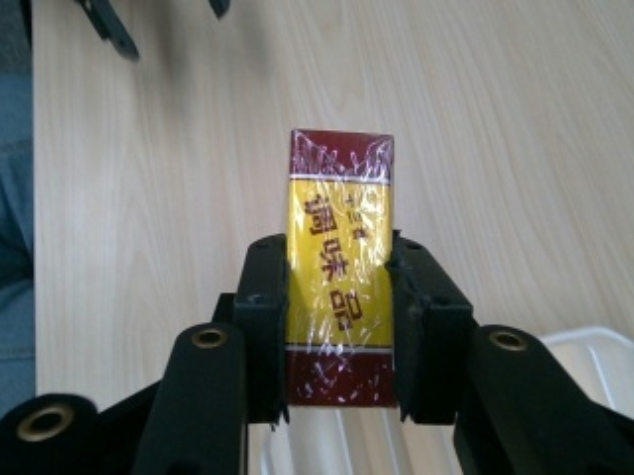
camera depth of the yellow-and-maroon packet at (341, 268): 10 centimeters.
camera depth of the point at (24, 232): 42 centimeters.
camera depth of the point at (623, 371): 29 centimeters.
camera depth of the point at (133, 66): 34 centimeters.
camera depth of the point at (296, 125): 34 centimeters.
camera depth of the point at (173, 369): 6 centimeters.
